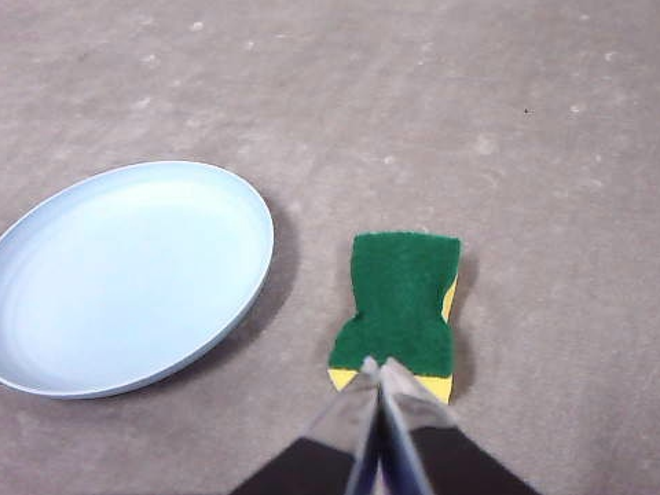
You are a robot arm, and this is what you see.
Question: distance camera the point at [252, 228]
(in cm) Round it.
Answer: ~43 centimetres

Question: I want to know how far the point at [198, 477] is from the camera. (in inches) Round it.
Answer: ~13 inches

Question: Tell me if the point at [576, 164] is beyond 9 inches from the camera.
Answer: yep

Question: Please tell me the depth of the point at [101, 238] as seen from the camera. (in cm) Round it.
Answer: ~46 centimetres

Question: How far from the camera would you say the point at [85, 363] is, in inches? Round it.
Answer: ~15 inches

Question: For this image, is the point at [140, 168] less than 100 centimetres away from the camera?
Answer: yep

